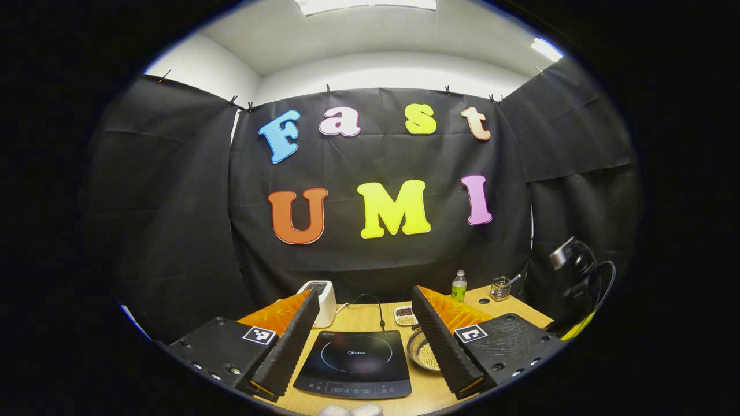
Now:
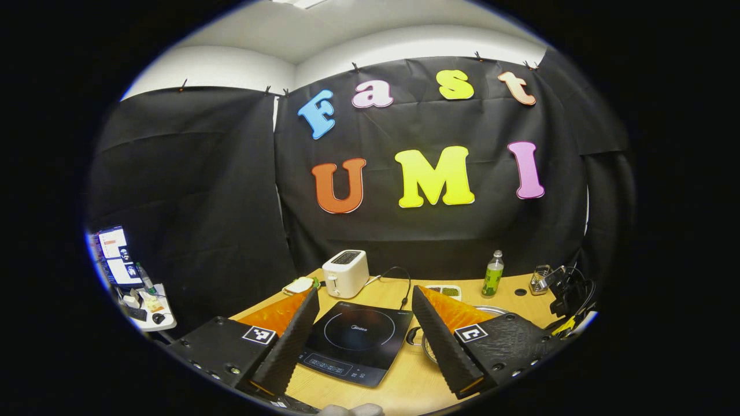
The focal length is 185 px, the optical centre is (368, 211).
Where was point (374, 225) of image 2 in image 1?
[336, 255]
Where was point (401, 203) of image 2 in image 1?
[363, 234]
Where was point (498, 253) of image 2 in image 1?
[461, 272]
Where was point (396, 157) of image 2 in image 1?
[359, 189]
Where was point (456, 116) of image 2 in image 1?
[417, 150]
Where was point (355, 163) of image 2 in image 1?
[317, 193]
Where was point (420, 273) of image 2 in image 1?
[387, 296]
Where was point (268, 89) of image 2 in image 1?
[234, 99]
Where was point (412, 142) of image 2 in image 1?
[374, 174]
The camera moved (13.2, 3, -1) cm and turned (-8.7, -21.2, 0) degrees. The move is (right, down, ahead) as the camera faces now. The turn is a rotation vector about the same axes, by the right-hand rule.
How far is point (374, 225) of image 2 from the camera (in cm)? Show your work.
Match in image 1: (336, 255)
Lens distortion: too large to triangulate
Depth ≈ 85.0 cm
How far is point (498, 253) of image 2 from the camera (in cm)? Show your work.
Match in image 1: (461, 272)
Lens distortion: too large to triangulate
Depth ≈ 47.0 cm
